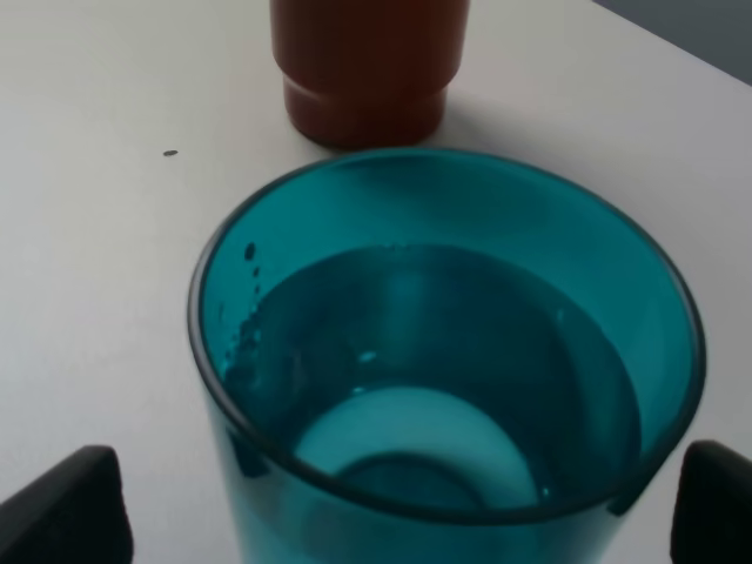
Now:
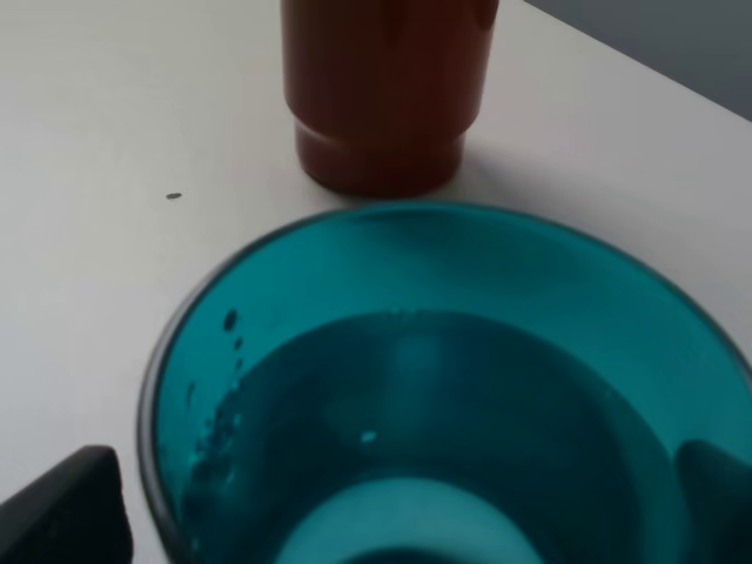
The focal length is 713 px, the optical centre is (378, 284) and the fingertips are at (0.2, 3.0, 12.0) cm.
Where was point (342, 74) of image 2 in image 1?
[329, 32]
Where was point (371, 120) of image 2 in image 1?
[358, 75]
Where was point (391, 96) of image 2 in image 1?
[377, 52]
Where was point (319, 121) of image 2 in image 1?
[307, 78]
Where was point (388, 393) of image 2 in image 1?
[384, 318]
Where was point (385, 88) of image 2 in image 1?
[371, 45]
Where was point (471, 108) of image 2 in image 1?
[453, 63]
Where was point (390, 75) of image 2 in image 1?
[375, 32]
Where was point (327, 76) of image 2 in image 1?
[314, 35]
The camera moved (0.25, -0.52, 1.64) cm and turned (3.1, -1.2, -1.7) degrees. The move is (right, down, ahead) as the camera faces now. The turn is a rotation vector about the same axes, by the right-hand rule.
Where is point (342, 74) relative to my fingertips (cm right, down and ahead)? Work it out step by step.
Match in image 1: (329, 32)
Lens distortion: small, but the parallax is too slight for a reliable depth
Depth by eye ≈ 24.4 cm
Right of the camera = (x − centre x) × depth ÷ focal length = (342 − 378) × 24.4 ÷ 713 = -1.2 cm
Down from the camera = (y − centre y) × depth ÷ focal length = (74 − 284) × 24.4 ÷ 713 = -7.2 cm
From the fingertips = (right, down, depth) − fingertips = (-1.2, -7.2, 24.4) − (0.2, 3.0, 12.0) = (-1.4, -10.2, 12.4) cm
Would closing now pinch that exact spot? no
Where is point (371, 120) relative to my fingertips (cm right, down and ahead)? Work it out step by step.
Match in image 1: (358, 75)
Lens distortion: small
With the camera's turn undone = (358, 75) rotated by (-3.1, 1.2, 1.7) degrees = (379, 116)
Parallax in x = 379 − 371 = 8 px, too small to triangulate
Depth by eye ≈ 25.4 cm
Right of the camera = (x − centre x) × depth ÷ focal length = (371 − 378) × 25.4 ÷ 713 = -0.2 cm
Down from the camera = (y − centre y) × depth ÷ focal length = (120 − 284) × 25.4 ÷ 713 = -5.8 cm
From the fingertips = (right, down, depth) − fingertips = (-0.2, -5.8, 25.4) − (0.2, 3.0, 12.0) = (-0.4, -8.8, 13.4) cm
Would closing now pinch that exact spot? no
